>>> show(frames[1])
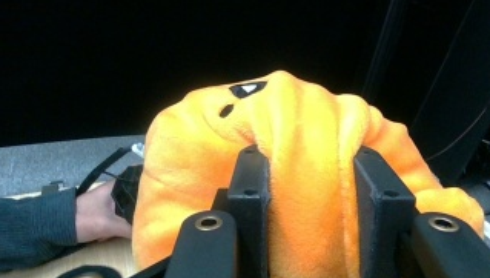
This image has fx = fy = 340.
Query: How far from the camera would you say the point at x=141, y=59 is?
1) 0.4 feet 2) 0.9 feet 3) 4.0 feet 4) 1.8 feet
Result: 3
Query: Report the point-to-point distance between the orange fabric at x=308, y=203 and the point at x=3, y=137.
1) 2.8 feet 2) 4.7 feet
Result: 2
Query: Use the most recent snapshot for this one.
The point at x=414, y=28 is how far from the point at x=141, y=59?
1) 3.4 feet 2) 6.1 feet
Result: 1
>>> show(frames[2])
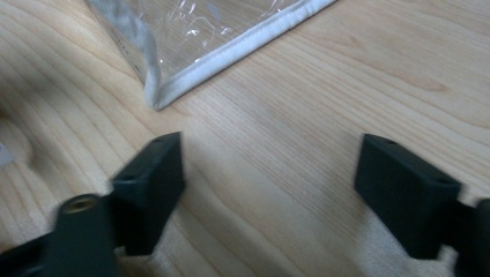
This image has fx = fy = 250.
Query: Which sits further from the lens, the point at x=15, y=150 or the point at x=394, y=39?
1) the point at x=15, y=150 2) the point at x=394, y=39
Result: 2
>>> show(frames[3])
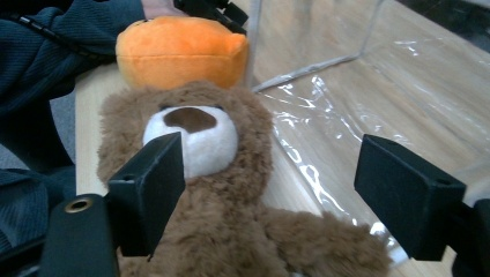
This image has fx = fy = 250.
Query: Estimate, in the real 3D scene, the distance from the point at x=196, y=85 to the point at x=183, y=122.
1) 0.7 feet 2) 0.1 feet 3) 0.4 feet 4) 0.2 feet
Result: 4
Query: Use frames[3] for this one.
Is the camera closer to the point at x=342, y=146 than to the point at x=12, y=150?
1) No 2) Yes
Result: 2
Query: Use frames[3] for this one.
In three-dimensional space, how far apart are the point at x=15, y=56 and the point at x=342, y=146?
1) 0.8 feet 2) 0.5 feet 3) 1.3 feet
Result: 3
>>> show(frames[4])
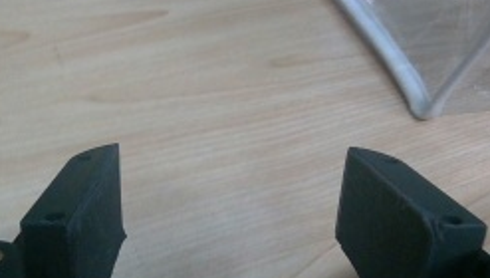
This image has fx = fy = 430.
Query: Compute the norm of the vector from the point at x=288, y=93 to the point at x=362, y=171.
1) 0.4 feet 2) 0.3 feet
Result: 1
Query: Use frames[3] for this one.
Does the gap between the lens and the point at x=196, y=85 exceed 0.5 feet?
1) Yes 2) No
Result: 1
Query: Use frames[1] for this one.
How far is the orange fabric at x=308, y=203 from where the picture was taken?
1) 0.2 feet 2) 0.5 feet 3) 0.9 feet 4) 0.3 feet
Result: 4
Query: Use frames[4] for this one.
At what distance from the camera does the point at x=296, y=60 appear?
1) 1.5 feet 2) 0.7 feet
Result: 2
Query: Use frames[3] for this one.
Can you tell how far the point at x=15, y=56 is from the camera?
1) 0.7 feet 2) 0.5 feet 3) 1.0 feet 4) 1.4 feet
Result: 3
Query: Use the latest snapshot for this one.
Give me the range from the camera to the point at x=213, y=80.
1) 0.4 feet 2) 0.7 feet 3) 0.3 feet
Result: 2
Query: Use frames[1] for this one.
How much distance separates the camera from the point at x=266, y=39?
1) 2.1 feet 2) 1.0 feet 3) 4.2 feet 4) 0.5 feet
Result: 3
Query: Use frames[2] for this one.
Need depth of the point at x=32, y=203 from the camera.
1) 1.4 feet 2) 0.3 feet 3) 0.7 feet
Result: 2
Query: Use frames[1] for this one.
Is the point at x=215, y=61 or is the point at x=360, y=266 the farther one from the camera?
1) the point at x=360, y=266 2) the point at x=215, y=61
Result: 2
